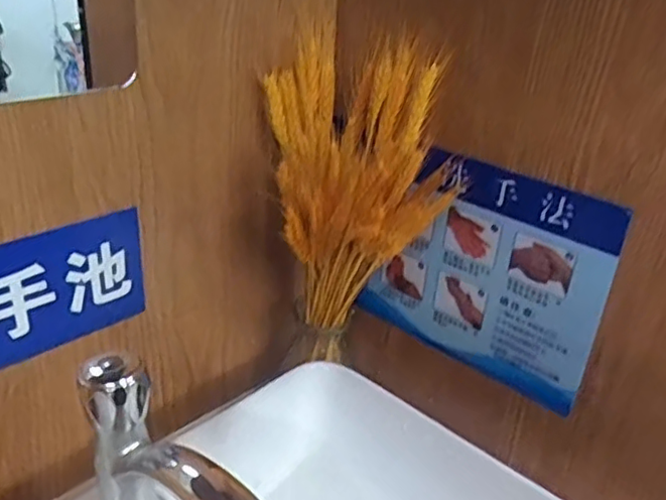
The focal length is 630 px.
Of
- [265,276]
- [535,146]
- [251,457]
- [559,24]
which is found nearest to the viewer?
[559,24]

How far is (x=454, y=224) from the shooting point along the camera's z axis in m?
0.563

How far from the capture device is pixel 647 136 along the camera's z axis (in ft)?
1.437

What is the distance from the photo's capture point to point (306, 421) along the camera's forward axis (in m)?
0.562

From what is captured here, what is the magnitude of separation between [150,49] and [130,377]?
0.239 meters

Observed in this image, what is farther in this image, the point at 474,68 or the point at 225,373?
the point at 225,373

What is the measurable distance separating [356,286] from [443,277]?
84 mm

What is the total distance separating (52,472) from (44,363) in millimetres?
107

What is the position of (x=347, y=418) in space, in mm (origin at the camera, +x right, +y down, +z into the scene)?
(13, 150, 559)

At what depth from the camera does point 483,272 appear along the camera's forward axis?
55.8 centimetres

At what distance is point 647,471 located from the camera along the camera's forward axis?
51.1 cm

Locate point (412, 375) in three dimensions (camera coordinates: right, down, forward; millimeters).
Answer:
(84, 132, 660)

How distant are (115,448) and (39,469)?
196 millimetres

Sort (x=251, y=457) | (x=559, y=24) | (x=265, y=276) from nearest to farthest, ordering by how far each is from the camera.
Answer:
1. (x=559, y=24)
2. (x=251, y=457)
3. (x=265, y=276)

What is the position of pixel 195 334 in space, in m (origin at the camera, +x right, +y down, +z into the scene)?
(-0.131, 0.081, 0.602)

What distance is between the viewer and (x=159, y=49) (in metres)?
0.464

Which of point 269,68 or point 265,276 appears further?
point 265,276

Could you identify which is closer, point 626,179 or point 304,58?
point 626,179

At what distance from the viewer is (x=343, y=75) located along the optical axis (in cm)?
57.6

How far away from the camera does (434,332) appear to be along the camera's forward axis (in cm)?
61.3

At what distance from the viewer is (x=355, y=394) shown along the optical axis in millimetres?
565

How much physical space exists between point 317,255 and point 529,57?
0.231 meters

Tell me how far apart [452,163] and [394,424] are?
0.232 meters
